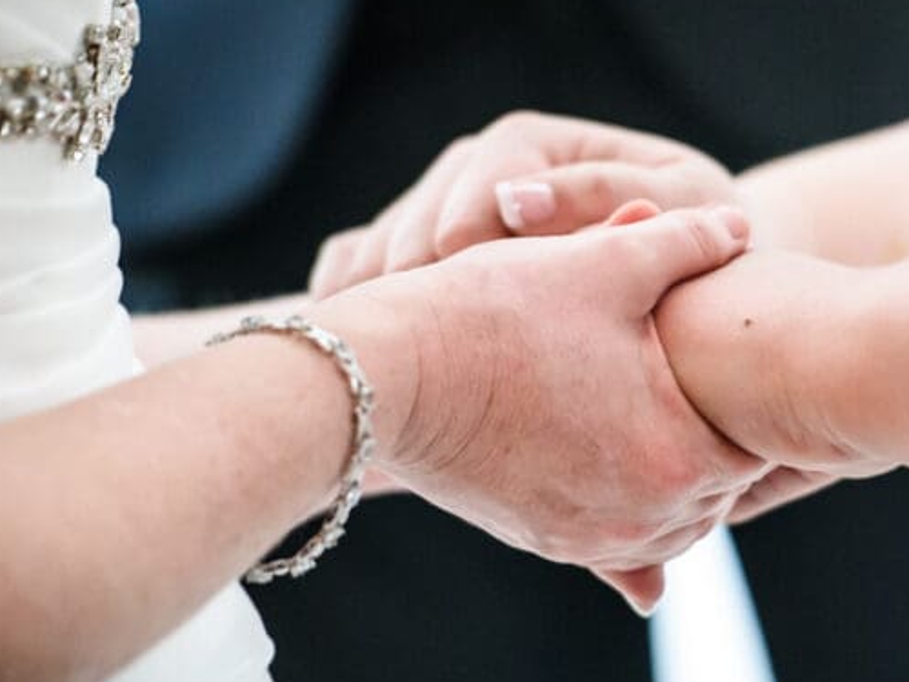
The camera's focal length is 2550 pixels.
Prompt: open gripper how much for the silver bracelet at [355, 446] in m? A rough figure will do. Use a full sentence.
Response: The silver bracelet at [355, 446] is roughly 0.06 metres across.

